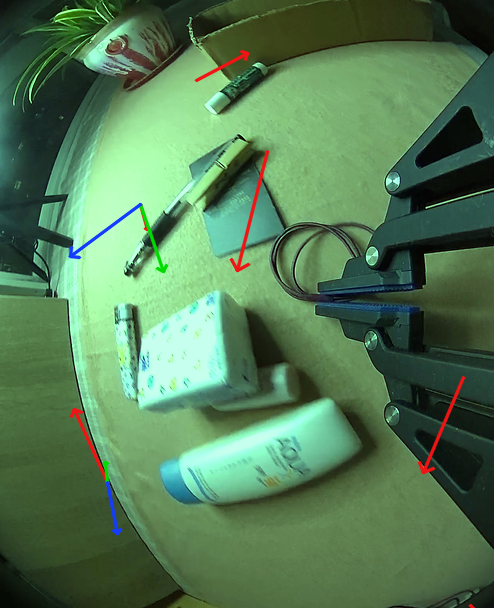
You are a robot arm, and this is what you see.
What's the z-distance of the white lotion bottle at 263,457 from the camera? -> 11.2 cm
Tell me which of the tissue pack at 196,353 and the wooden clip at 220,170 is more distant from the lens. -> the wooden clip
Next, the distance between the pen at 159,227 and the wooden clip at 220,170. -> 6.6 cm
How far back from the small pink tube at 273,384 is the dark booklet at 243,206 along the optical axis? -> 3.4 cm
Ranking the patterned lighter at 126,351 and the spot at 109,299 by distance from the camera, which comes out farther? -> the spot at 109,299
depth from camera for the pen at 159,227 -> 17.6 cm
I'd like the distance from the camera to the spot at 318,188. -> 13.1 cm
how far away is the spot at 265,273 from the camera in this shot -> 14.4 cm
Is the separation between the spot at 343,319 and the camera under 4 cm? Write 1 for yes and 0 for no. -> 0
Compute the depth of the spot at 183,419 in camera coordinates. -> 16.6 cm
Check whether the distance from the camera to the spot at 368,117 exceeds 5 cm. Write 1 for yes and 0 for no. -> 1
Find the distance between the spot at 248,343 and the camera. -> 12.9 cm
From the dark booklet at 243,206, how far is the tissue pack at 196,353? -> 9.9 cm
